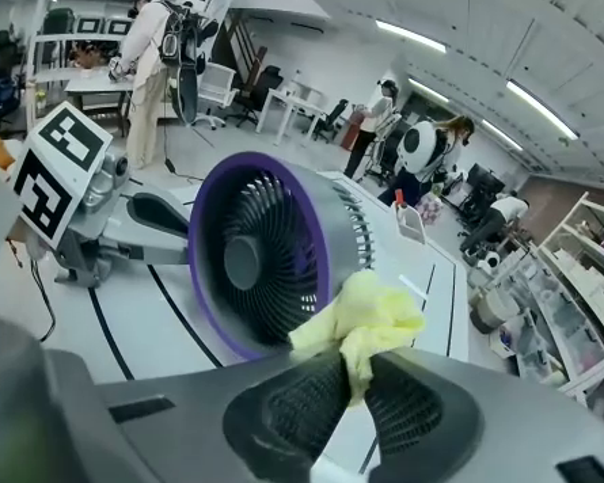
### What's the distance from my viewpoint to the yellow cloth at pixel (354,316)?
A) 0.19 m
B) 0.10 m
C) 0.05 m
B

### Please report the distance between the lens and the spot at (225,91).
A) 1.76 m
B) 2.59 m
B

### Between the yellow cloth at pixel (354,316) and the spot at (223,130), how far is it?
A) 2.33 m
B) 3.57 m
B

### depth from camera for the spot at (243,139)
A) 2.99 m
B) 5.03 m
A

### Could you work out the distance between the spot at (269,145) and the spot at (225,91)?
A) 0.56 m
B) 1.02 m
B

